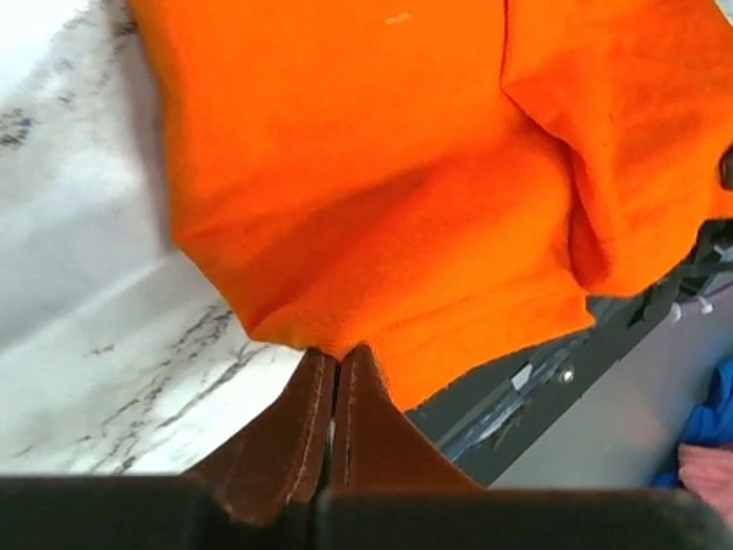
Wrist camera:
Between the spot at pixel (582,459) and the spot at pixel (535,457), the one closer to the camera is the spot at pixel (535,457).
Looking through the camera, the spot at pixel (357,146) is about 0.185 metres away.
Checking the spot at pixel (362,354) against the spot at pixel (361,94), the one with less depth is the spot at pixel (362,354).
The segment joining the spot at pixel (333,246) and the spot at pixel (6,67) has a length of 0.084 metres.
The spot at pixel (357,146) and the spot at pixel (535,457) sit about 0.305 metres from each other.
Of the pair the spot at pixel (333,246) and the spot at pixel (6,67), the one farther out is the spot at pixel (333,246).
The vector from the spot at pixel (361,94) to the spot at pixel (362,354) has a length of 0.076 metres.
